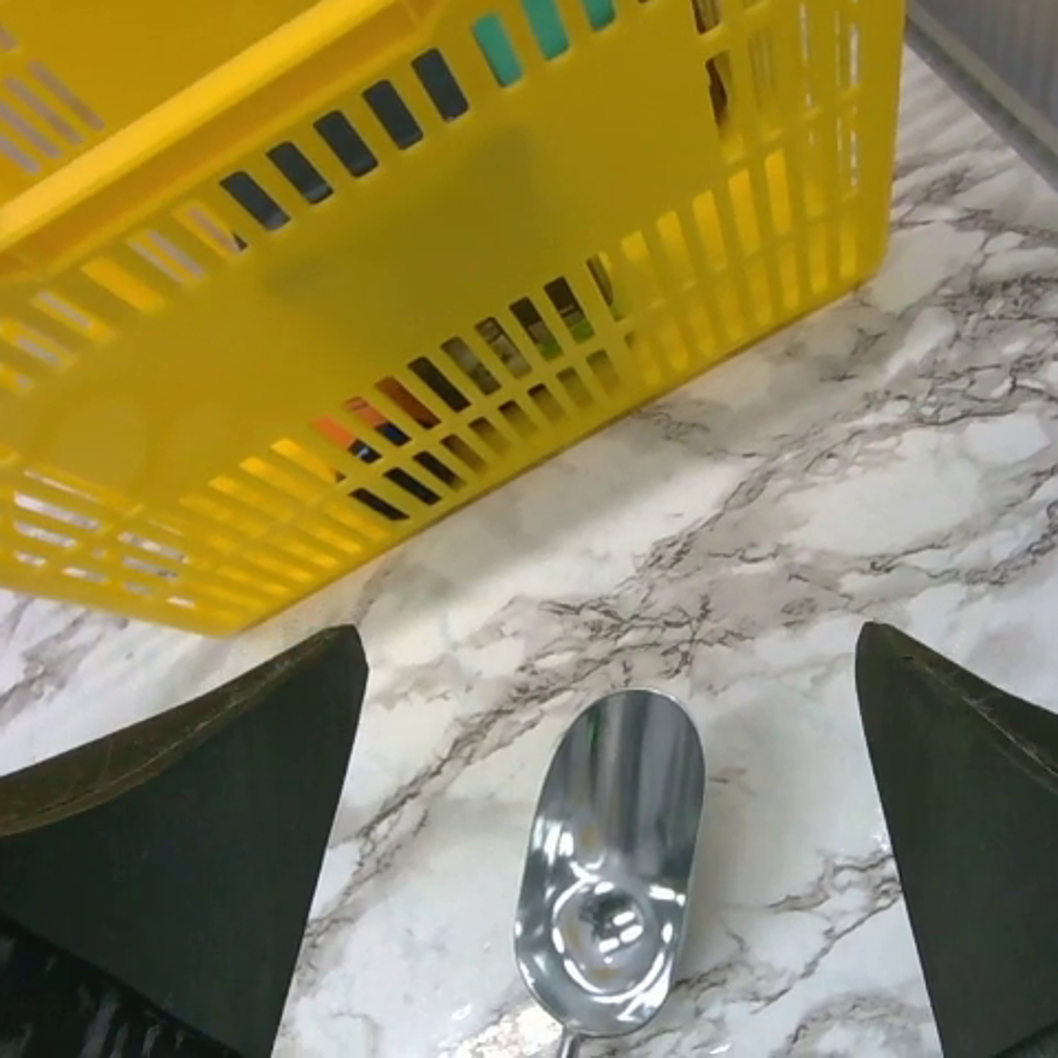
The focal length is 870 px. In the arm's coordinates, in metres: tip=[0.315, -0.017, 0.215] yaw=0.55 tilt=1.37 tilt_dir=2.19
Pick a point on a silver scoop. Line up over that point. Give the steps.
Silver scoop: pixel (602, 902)
Spot straight below the gripper: (811, 828)
Gap right in the picture ≈ -0.069 m
Gap up in the picture ≈ -0.025 m
Picture right, in the arm's axes = (cos(yaw), sin(yaw)) = (cos(0.55), sin(0.55)) = (0.853, 0.523)
Picture up, in the arm's axes = (-sin(yaw), cos(yaw)) = (-0.523, 0.853)
Move = gap right · picture right + gap up · picture up = -0.069 · (0.853, 0.523) + (-0.025) · (-0.523, 0.853) = (-0.046, -0.057) m
Goal = tip + move = (0.315, -0.017) + (-0.046, -0.057) = (0.269, -0.074) m
Length of the move = √((-0.046)² + (-0.057)²) = 0.073 m
Lined up before the move (within 0.02 m)? 0.073 ≥ 0.02, so no
